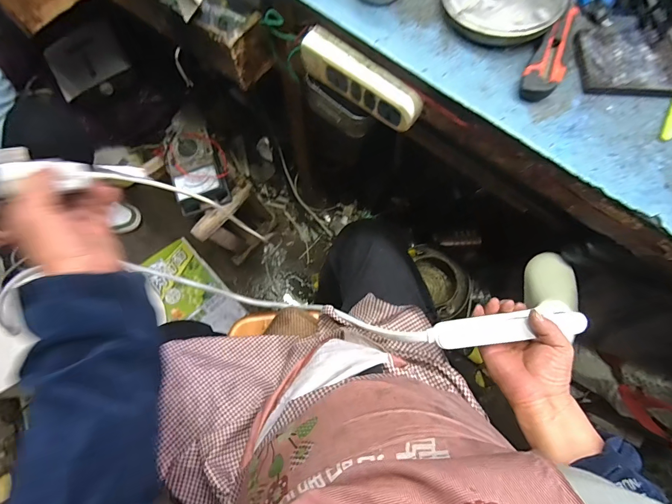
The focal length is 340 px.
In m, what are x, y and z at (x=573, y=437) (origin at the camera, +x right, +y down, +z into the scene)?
(0.268, 0.209, 0.384)

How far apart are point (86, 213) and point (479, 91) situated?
1.532 feet

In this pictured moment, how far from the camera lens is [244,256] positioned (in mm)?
1116

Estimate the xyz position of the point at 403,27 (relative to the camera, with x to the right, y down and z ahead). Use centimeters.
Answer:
(8.1, -26.8, 40.8)

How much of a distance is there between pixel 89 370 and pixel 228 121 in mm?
1025

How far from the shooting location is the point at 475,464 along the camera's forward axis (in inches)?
9.64

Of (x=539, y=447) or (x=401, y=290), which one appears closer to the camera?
(x=539, y=447)

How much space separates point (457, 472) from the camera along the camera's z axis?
233 mm

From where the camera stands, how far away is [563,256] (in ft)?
1.675

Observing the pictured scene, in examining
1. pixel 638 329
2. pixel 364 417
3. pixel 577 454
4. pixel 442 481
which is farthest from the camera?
pixel 638 329

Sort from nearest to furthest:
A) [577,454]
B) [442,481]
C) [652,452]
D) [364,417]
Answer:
1. [442,481]
2. [364,417]
3. [577,454]
4. [652,452]

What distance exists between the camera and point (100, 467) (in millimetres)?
289

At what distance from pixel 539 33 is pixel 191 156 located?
730 mm

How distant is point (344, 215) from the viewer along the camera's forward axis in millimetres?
1113

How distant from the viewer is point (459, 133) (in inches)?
17.21

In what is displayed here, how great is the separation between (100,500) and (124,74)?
127.3 centimetres

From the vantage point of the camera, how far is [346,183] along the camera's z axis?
1.104 metres

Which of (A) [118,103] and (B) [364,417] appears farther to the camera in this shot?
(A) [118,103]

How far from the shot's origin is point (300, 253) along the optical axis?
116.3 cm

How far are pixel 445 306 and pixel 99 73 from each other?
1287mm

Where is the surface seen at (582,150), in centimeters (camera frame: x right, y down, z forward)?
(26.8, -11.0, 37.1)

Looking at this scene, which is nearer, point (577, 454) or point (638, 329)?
point (577, 454)

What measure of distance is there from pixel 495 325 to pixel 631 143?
260mm
